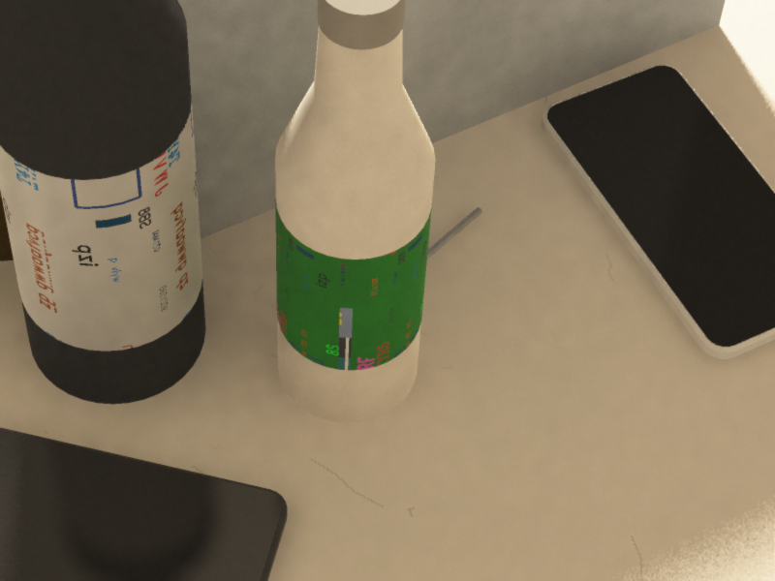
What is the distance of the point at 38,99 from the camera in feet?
2.297

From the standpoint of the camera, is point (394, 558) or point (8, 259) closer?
point (394, 558)

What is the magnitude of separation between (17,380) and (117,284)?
0.323 feet

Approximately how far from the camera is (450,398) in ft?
2.822

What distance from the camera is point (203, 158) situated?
862 mm

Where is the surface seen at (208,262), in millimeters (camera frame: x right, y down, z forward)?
(-79, -12, 898)

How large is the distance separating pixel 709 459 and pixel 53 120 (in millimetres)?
317

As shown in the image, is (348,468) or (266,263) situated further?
(266,263)

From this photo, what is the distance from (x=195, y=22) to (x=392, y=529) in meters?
0.219

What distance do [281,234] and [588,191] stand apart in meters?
0.202

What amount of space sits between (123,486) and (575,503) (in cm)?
18.5

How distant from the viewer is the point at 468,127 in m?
0.948

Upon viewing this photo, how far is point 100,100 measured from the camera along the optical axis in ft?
2.298

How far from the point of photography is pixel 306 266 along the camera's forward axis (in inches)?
30.36

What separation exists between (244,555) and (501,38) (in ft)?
0.871

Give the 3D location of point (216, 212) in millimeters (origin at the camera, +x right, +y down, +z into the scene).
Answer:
(-76, -35, 896)

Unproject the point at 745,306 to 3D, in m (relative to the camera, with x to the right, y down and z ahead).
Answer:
(0.157, 0.007, 0.884)

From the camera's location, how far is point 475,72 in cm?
91.8

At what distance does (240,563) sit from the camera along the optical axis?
2.629 ft

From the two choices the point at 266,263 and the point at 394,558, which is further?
the point at 266,263

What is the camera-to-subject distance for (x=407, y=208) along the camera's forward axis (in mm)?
745
